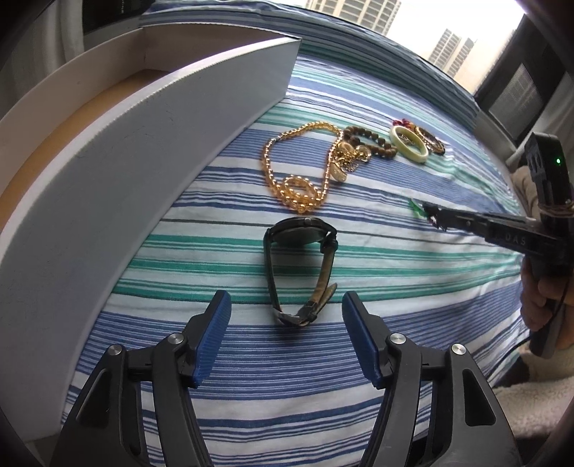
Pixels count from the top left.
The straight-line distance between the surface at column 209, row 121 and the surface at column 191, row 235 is 89 millimeters.
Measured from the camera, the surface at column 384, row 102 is 364 millimeters away.
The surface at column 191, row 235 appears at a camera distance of 151 millimeters.
